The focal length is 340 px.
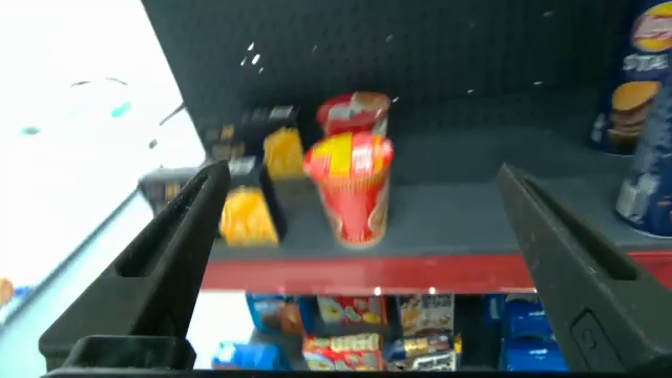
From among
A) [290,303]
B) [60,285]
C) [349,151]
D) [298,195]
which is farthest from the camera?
[60,285]

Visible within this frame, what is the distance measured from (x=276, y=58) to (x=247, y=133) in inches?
7.91

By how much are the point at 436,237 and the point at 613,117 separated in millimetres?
287

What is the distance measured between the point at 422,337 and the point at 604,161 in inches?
13.93

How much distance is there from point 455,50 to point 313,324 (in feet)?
1.94

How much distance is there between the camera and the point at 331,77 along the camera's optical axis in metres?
0.61

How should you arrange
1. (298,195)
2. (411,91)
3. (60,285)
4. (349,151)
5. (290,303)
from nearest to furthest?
1. (349,151)
2. (298,195)
3. (411,91)
4. (290,303)
5. (60,285)

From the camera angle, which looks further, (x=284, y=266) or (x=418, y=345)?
(x=418, y=345)

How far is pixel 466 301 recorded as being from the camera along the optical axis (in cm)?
72.3

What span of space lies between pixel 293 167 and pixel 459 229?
251mm

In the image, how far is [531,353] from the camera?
50.6cm

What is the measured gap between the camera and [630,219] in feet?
1.11

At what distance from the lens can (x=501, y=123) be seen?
0.55m

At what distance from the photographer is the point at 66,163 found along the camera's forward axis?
1.94 meters

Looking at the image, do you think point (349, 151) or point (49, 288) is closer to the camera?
point (349, 151)

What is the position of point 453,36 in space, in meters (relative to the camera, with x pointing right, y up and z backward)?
(0.181, 0.241, -0.528)

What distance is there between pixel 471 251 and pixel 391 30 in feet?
1.24

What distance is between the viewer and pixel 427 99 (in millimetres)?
564

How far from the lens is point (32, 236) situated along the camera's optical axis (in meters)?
1.79

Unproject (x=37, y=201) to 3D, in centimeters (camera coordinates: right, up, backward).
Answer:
(-160.9, -5.1, -182.7)

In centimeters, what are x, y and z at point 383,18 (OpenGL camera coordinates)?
(7.5, 27.2, -53.6)

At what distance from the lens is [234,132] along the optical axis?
0.49 meters
